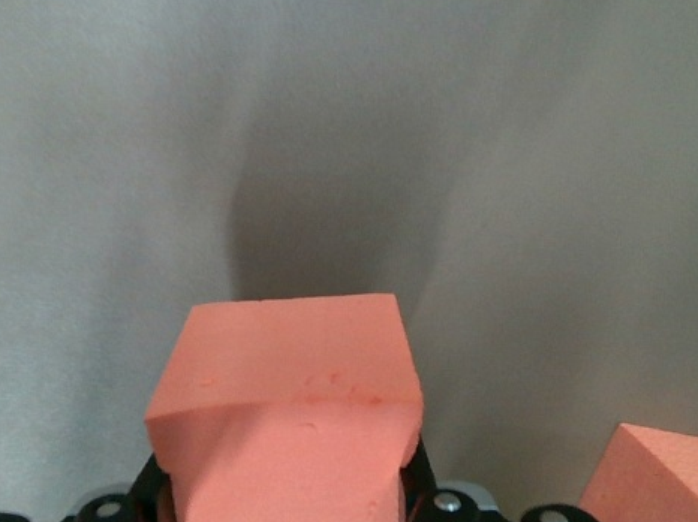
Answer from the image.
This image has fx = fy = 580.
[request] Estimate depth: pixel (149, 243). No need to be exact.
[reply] 20 centimetres
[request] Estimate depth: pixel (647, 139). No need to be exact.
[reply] 23 centimetres
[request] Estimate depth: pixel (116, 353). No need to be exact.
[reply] 21 centimetres
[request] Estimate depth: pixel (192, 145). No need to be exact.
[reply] 19 centimetres
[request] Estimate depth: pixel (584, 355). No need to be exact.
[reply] 26 centimetres
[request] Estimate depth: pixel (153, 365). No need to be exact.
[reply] 21 centimetres
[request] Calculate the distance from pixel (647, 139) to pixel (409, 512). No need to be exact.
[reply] 18 centimetres
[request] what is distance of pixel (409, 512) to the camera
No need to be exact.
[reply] 12 centimetres
